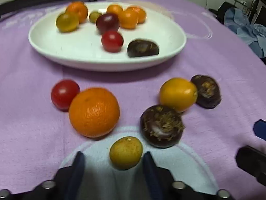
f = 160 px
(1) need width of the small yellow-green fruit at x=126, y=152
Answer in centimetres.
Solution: 2.6 cm
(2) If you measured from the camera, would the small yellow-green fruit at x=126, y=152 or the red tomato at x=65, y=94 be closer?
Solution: the small yellow-green fruit
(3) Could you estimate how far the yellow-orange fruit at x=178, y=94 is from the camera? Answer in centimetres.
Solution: 14.2 cm
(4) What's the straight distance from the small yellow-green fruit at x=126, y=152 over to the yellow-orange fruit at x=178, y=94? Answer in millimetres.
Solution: 76 mm
